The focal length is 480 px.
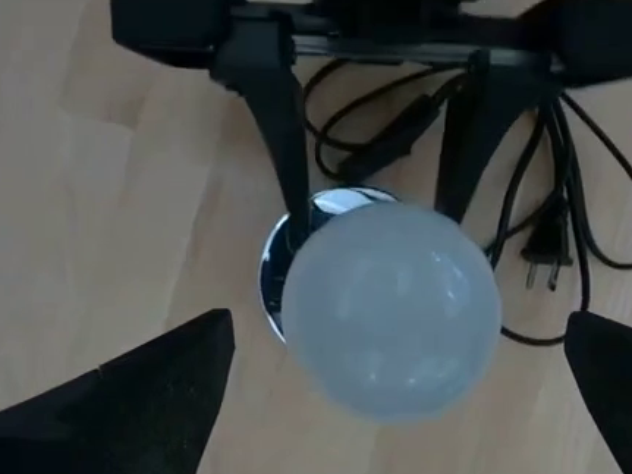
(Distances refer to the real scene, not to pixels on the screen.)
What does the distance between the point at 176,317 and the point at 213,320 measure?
0.178 meters

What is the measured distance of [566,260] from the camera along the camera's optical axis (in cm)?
25.4

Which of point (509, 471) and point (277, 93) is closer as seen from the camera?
point (277, 93)

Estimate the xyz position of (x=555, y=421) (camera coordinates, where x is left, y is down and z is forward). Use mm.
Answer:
(-146, 113, 278)

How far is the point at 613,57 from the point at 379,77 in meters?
0.132

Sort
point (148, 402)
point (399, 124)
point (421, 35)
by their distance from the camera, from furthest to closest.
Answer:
point (399, 124) → point (421, 35) → point (148, 402)

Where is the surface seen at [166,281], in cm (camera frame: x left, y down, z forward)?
(8.0, 2.4, 26.5)

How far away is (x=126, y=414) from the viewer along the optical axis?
0.069 meters

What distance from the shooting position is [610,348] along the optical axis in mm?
85

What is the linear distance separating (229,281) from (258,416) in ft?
0.262

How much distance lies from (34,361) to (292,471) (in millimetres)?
155

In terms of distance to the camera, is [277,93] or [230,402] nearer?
[277,93]

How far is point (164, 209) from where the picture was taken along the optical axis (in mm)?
263

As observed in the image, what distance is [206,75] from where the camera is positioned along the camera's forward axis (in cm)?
26.4

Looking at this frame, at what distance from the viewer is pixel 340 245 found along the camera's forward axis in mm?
125

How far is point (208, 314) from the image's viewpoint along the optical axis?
0.105 meters

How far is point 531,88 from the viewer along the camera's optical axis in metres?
0.171

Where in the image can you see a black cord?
[571, 200]
